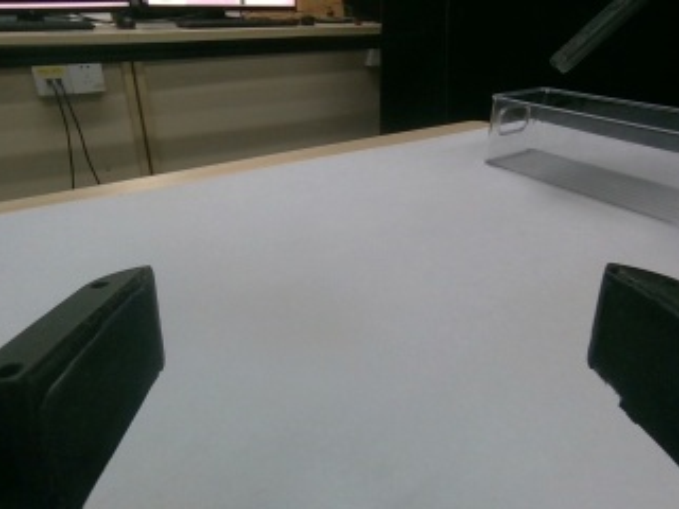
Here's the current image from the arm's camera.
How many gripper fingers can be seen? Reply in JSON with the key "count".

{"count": 2}

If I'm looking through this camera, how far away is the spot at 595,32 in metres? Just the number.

0.390

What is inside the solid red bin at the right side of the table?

The bin is clear, not red, and looks empty.

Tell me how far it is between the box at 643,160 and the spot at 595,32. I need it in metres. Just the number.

0.115

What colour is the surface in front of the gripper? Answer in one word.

White

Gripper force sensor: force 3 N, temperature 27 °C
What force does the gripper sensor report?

3 N

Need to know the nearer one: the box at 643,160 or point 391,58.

box at 643,160

